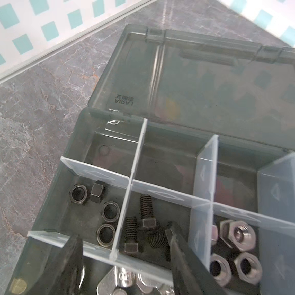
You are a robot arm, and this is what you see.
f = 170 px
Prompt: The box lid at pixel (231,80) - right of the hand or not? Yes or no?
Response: Yes.

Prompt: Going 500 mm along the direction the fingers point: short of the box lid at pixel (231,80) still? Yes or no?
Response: No.

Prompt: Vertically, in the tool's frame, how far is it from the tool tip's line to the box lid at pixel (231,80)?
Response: Up 54 mm.

